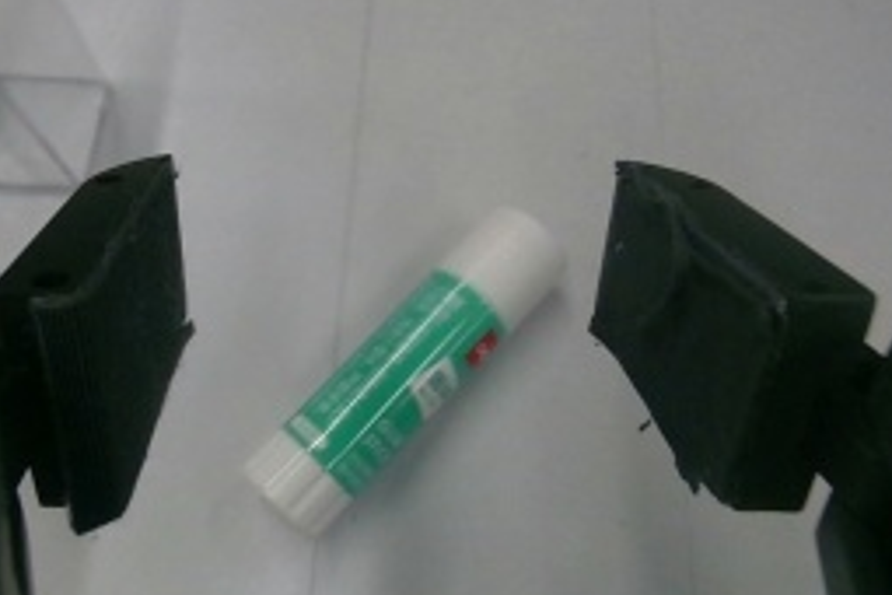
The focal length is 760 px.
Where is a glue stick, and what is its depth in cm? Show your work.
Pixel: (428, 348)
Edges: (275, 507), (544, 227)
Size in pixels = √((544 - 275)² + (507 - 227)²) = 388 px
Actual size ≈ 9.5 cm
Depth = focal length · actual size / size in pixels = 760 · 9.5 / 388 = 18.6 cm
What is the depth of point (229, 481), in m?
0.200
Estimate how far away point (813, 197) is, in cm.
21.5
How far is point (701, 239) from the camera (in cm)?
8.9
